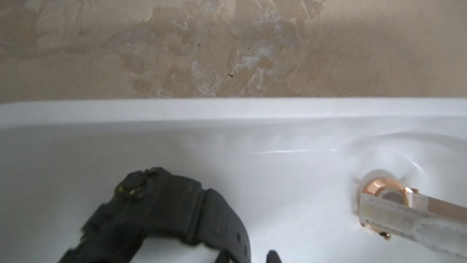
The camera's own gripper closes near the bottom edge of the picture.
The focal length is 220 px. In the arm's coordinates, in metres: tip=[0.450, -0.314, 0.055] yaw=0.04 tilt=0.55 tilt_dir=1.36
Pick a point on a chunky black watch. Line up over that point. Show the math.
Chunky black watch: pixel (160, 204)
Spot straight below the gripper: (249, 260)
Gap right in the picture ≈ -0.032 m
Gap up in the picture ≈ 0.028 m
Picture right, in the arm's axes = (cos(yaw), sin(yaw)) = (cos(0.04), sin(0.04)) = (0.999, 0.040)
Picture up, in the arm's axes = (-sin(yaw), cos(yaw)) = (-0.040, 0.999)
Move = gap right · picture right + gap up · picture up = -0.032 · (0.999, 0.040) + 0.028 · (-0.040, 0.999) = (-0.033, 0.027) m
New position = tip + move = (0.450, -0.314) + (-0.033, 0.027) = (0.417, -0.287) m
Distance to move = √((-0.033)² + 0.027²) = 0.043 m
Lined up before the move (within 0.02 m)? 0.043 ≥ 0.02, so no
